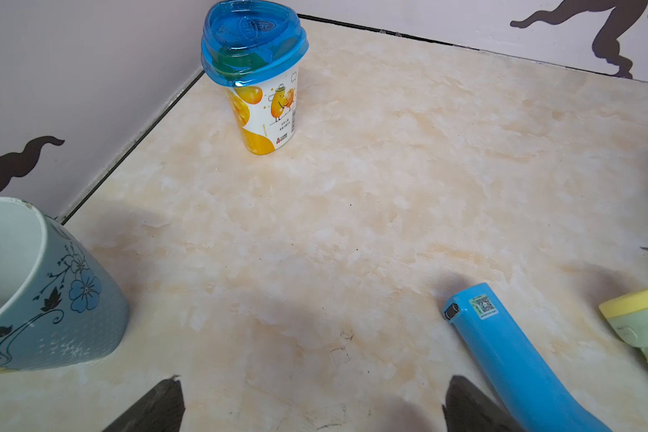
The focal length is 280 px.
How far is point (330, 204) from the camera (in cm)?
28.2
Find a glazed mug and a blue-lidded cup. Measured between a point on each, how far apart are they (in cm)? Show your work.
Glazed mug: pixel (17, 302), depth ≈ 12.8 cm
Blue-lidded cup: pixel (254, 44), depth ≈ 22.8 cm
Gap in the image plane ≈ 20.0 cm
Depth gap = 22.8 - 12.8 = 10.0 cm
Total distance = √(gap in the image plane² + depth gap²) = √(20.0² + 10.0²) = 22.4 cm
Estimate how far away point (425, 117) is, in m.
0.348
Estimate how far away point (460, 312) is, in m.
0.205
